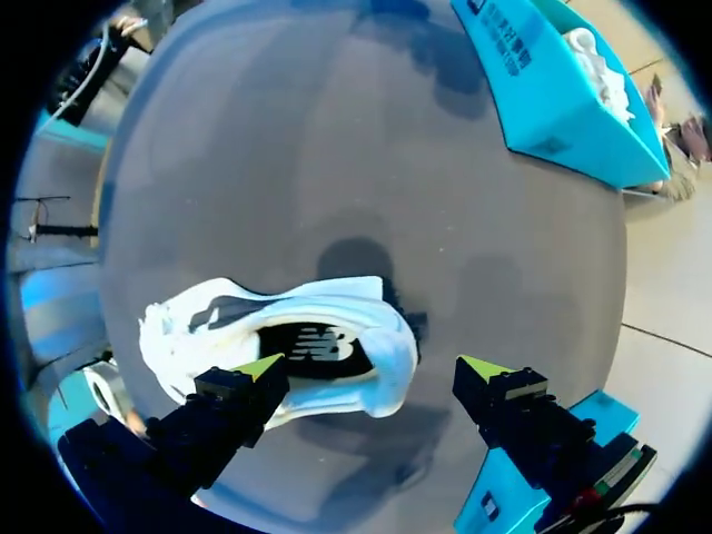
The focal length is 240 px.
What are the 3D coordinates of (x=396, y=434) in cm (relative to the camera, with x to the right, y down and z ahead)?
(3.0, 19.5, 23.5)

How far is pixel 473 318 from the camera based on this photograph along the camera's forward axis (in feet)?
0.741

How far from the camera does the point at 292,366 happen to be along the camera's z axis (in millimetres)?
176

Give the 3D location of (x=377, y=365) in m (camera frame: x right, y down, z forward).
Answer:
(0.003, 0.045, 0.110)

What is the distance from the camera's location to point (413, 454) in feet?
0.788

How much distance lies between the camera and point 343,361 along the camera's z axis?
0.175 metres

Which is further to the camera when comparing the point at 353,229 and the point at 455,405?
the point at 455,405

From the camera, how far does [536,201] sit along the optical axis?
0.720ft

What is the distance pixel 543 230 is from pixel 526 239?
1.29 inches

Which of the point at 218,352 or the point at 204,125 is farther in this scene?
the point at 204,125

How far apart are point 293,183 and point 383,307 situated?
0.145 m

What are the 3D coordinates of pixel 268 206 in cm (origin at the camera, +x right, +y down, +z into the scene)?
(-9.9, -6.5, 20.4)

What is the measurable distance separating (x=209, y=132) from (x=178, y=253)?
0.478ft

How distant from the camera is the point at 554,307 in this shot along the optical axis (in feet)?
0.767

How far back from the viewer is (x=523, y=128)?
0.173 m

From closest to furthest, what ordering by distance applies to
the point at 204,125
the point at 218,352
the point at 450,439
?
the point at 218,352 → the point at 204,125 → the point at 450,439

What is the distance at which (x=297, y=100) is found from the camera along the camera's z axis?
0.636ft

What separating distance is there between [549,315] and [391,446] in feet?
0.857

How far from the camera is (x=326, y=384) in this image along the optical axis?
0.536ft

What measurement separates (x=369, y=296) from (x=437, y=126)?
18.9 centimetres

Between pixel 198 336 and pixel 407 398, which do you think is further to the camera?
pixel 407 398

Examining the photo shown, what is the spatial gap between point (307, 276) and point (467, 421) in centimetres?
26.3

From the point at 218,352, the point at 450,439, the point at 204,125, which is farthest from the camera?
the point at 450,439
